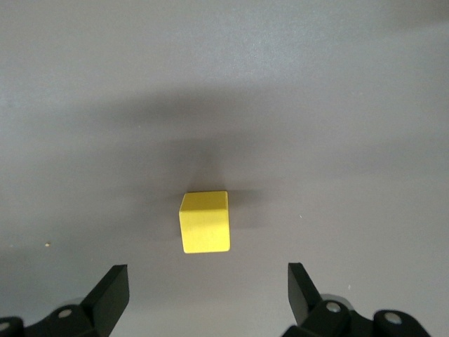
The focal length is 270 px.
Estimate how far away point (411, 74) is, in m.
0.277
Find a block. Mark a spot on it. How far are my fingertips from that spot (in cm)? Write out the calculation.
Where the fingertips would meet: at (208, 268), depth ≈ 16.4 cm
Block: at (204, 221), depth ≈ 27.8 cm
Forward = object depth - fingertip depth = 27.8 - 16.4 = 11.4 cm
Right of the fingertips ≈ -1.1 cm
Down from the fingertips ≈ -0.7 cm
Distance = √(forward² + right² + down²) = √(11.4² + (-1.1)² + (-0.7)²) = 11.5 cm
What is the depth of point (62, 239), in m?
0.339
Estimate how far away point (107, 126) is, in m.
0.294
